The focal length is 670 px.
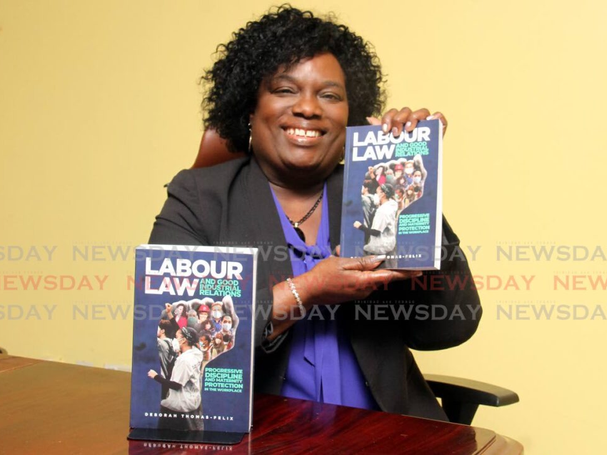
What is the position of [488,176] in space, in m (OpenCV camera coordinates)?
(0.52, -0.14, 1.89)

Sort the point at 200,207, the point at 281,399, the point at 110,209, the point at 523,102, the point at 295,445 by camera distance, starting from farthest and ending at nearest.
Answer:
the point at 110,209, the point at 523,102, the point at 200,207, the point at 281,399, the point at 295,445

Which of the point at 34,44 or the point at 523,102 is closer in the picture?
the point at 523,102

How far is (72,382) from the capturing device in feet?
3.78

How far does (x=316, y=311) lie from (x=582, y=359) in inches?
35.5

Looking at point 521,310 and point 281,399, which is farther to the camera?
point 521,310

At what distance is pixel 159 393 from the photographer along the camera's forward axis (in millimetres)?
885

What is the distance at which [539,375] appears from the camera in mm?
1867

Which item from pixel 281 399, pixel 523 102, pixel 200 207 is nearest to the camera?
pixel 281 399

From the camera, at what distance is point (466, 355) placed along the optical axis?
195 centimetres

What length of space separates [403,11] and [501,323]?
951 mm

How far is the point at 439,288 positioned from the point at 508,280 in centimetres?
68

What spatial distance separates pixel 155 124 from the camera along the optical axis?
2.42m

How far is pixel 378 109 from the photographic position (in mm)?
1651

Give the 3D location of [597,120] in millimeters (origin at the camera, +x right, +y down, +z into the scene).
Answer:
(766, -277, 1748)

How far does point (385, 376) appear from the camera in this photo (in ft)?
4.23

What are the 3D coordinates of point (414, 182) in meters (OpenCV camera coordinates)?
(0.18, -0.07, 1.07)

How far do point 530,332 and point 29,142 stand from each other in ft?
6.47

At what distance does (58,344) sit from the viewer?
8.59 ft

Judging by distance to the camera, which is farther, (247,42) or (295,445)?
(247,42)

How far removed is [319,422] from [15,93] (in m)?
2.21

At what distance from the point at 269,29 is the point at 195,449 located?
3.15 ft

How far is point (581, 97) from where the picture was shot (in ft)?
5.79
